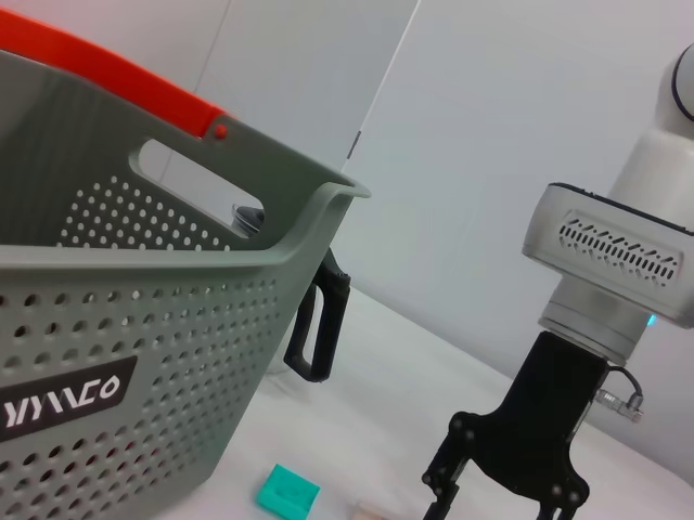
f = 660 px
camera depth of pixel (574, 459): 0.708 meters
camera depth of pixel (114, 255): 0.203 meters
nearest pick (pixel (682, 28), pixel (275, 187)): pixel (275, 187)
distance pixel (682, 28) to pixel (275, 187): 0.638 meters
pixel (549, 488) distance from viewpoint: 0.373 meters
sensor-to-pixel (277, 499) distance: 0.386 meters
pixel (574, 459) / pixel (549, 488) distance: 0.369 meters
